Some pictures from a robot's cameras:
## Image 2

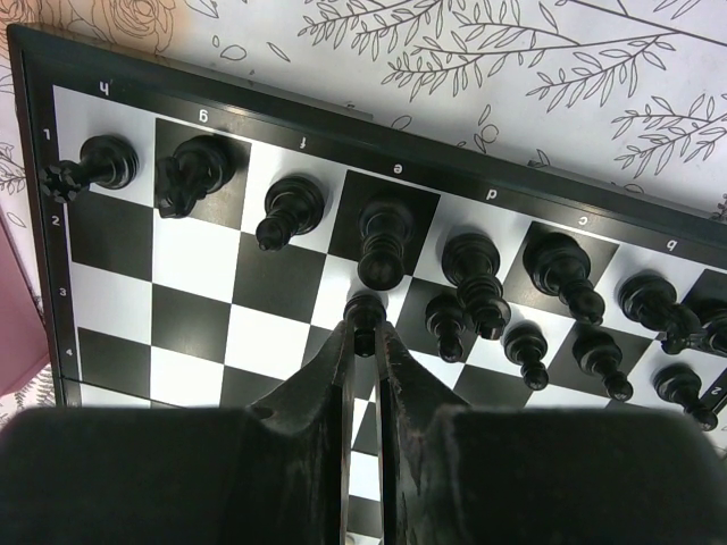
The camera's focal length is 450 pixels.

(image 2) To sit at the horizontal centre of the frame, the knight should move right.
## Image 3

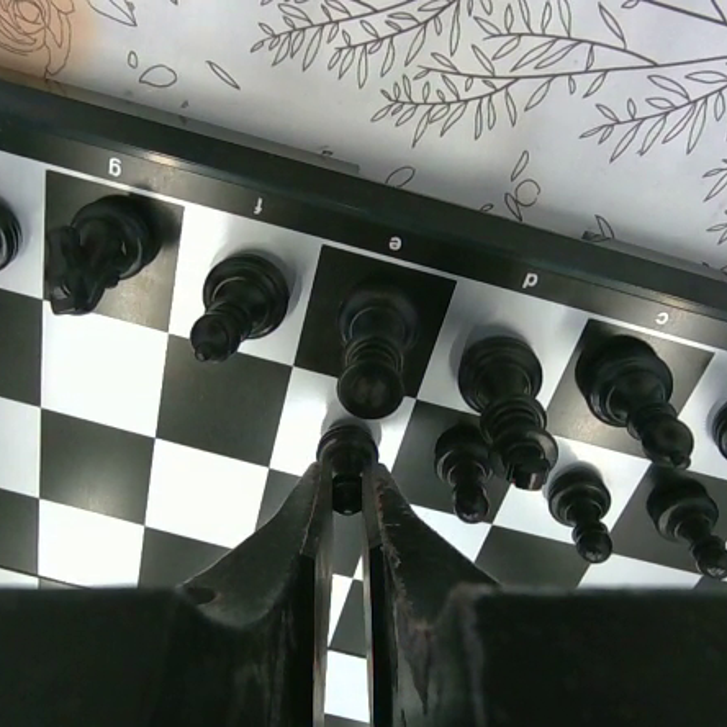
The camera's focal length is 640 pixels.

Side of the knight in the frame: left.
